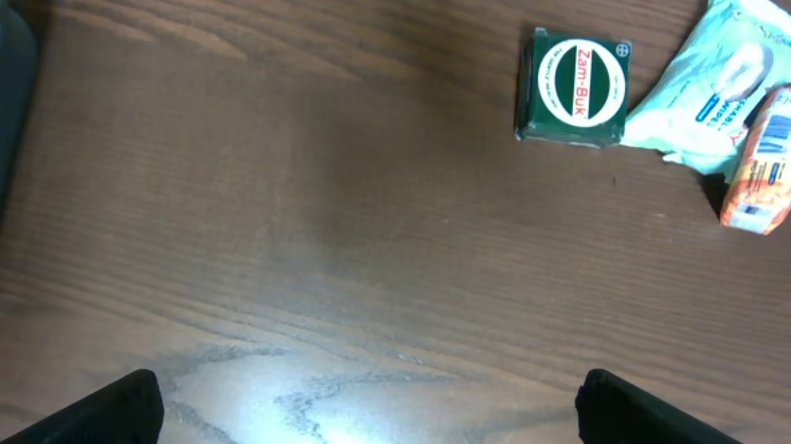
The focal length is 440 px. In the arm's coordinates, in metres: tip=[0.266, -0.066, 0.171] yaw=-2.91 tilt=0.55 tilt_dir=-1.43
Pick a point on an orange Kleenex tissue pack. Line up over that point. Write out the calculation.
Orange Kleenex tissue pack: at (756, 206)
Going straight down, the gripper lands at: (347, 319)
Gap right in the image ≈ 0.244 m
Gap up in the image ≈ 0.070 m
Image right, in the arm's axes = (cos(yaw), sin(yaw)) = (cos(-2.91), sin(-2.91)) = (-0.973, -0.230)
Image up, in the arm's axes = (-sin(yaw), cos(yaw)) = (0.230, -0.973)
Move = gap right × image right + gap up × image up = 0.244 × (-0.973, -0.230) + 0.070 × (0.230, -0.973) = (-0.221, -0.124) m
Target = tip + move = (0.266, -0.066) + (-0.221, -0.124) = (0.045, -0.190) m
Distance to move = √((-0.221)² + (-0.124)²) = 0.253 m
Lined up to begin with (within 0.02 m)? 0.253 ≥ 0.02, so no
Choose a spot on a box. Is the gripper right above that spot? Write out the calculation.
Box: at (574, 67)
Going straight down, the gripper lands at: (347, 319)
Gap right in the image ≈ 0.135 m
Gap up in the image ≈ 0.154 m
Image right, in the arm's axes = (cos(yaw), sin(yaw)) = (cos(-2.91), sin(-2.91)) = (-0.973, -0.230)
Image up, in the arm's axes = (-sin(yaw), cos(yaw)) = (0.230, -0.973)
Move = gap right × image right + gap up × image up = 0.135 × (-0.973, -0.230) + 0.154 × (0.230, -0.973) = (-0.096, -0.181) m
Target = tip + move = (0.266, -0.066) + (-0.096, -0.181) = (0.170, -0.247) m
Distance to move = √((-0.096)² + (-0.181)²) = 0.205 m
Lined up (within 0.02 m)? 0.205 ≥ 0.02, so no
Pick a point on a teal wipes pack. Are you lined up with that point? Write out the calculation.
Teal wipes pack: at (730, 66)
Going straight down, the gripper lands at: (347, 319)
Gap right in the image ≈ 0.230 m
Gap up in the image ≈ 0.156 m
Image right, in the arm's axes = (cos(yaw), sin(yaw)) = (cos(-2.91), sin(-2.91)) = (-0.973, -0.230)
Image up, in the arm's axes = (-sin(yaw), cos(yaw)) = (0.230, -0.973)
Move = gap right × image right + gap up × image up = 0.230 × (-0.973, -0.230) + 0.156 × (0.230, -0.973) = (-0.188, -0.205) m
Target = tip + move = (0.266, -0.066) + (-0.188, -0.205) = (0.078, -0.271) m
Distance to move = √((-0.188)² + (-0.205)²) = 0.278 m
Lined up (within 0.02 m)? 0.278 ≥ 0.02, so no
